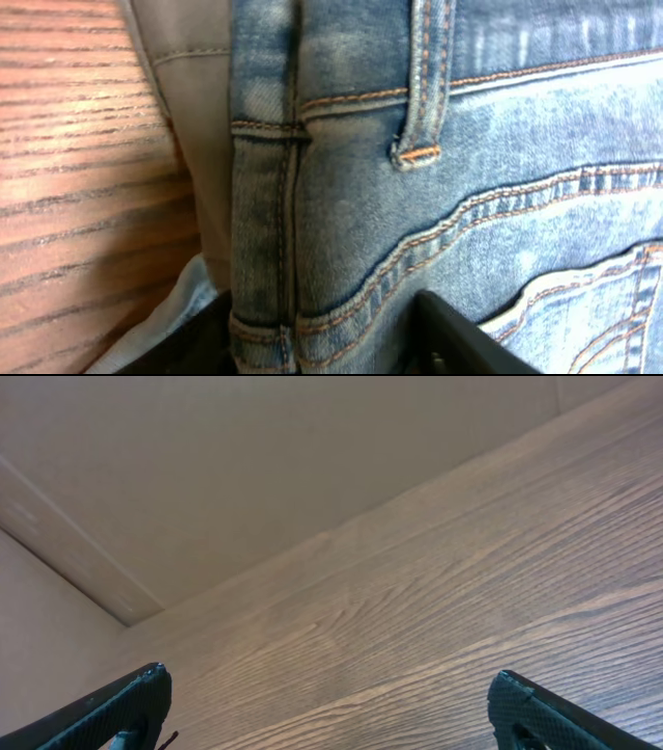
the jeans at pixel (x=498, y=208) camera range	10.1 centimetres
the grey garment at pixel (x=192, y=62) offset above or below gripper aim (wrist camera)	6.4 centimetres up
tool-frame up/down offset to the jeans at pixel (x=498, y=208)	2.3 centimetres up
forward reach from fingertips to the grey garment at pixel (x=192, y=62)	1.9 centimetres
